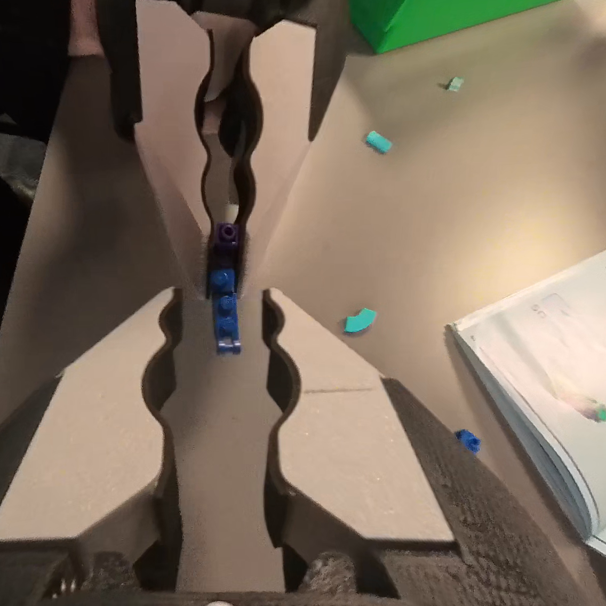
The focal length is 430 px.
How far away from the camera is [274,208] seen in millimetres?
164

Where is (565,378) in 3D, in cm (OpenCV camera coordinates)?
(13.9, 4.4, 26.8)

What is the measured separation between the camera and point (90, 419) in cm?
7.6

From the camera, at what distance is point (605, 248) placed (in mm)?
348

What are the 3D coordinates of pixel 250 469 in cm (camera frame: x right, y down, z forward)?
(-2.6, 7.7, 18.9)

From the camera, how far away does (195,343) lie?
0.203 meters

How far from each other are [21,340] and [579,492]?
276 millimetres

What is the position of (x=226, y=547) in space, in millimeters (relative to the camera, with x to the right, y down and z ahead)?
(-34, 104, 172)

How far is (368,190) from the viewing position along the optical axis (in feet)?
0.947

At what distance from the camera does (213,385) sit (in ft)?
0.651

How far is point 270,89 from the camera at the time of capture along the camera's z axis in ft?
0.525

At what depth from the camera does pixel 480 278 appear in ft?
0.959

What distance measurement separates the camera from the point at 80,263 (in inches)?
7.71
